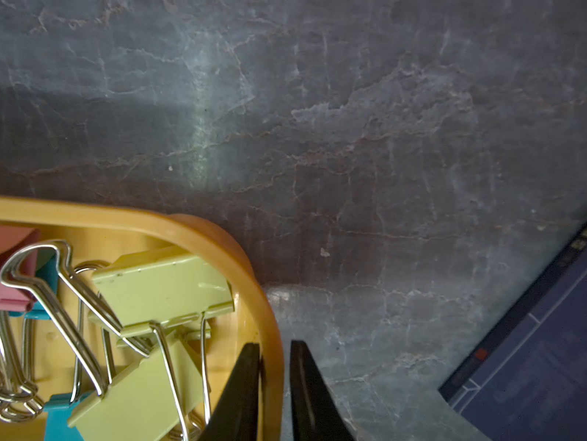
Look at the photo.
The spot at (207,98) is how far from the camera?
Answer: 12.5 cm
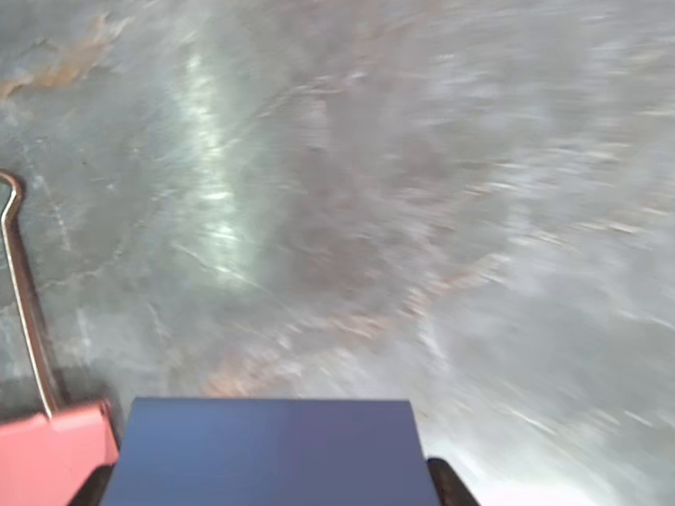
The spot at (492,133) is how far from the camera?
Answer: 15.8 cm
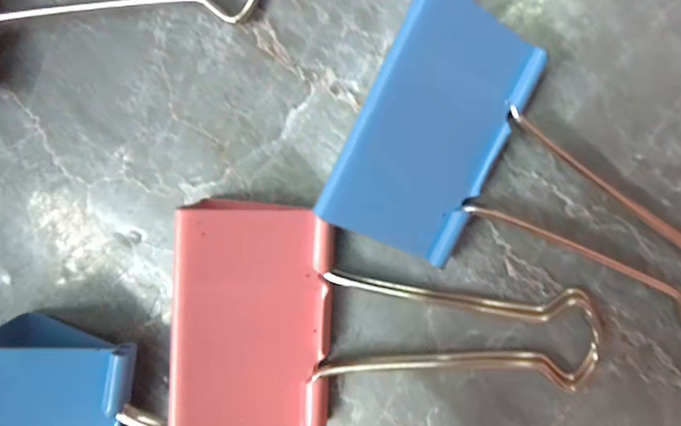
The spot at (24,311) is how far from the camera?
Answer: 16.9 cm
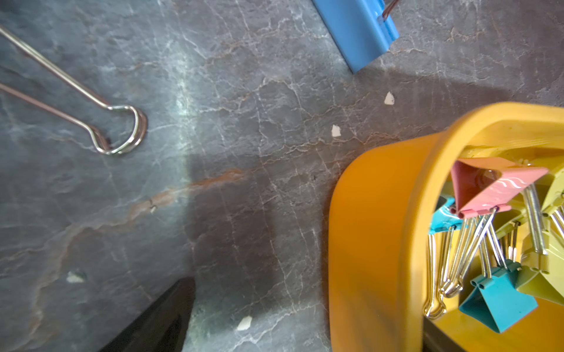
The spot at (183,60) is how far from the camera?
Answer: 9.4 cm
